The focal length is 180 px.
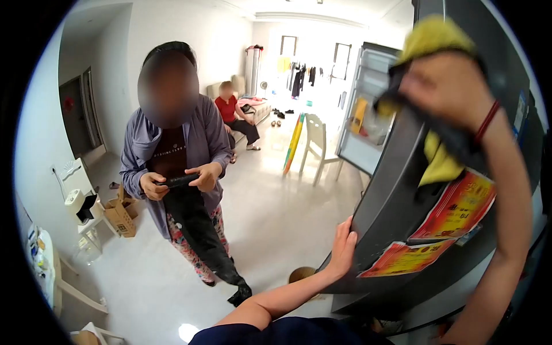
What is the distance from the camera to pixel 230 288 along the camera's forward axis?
3.884 feet

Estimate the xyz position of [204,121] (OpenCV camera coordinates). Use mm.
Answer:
(-321, -210, 647)

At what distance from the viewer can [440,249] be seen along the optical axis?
340 millimetres

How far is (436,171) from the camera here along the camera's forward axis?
0.578 feet

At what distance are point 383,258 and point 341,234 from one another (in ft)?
0.467

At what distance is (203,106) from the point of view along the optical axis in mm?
625

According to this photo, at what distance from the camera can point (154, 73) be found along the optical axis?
1.171 feet

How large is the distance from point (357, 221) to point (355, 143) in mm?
1018

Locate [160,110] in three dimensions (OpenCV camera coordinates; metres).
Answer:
(-0.395, -0.201, 0.442)

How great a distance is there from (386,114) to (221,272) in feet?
3.642

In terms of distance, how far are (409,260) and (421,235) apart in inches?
6.05

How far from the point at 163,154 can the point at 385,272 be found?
0.879 metres

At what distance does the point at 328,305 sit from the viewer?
1.167 meters

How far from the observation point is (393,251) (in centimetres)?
34.3

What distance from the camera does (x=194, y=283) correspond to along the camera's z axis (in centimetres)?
117.2

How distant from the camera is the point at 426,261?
0.388 meters

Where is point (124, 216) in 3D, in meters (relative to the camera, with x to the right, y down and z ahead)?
(-1.674, 0.453, 1.246)
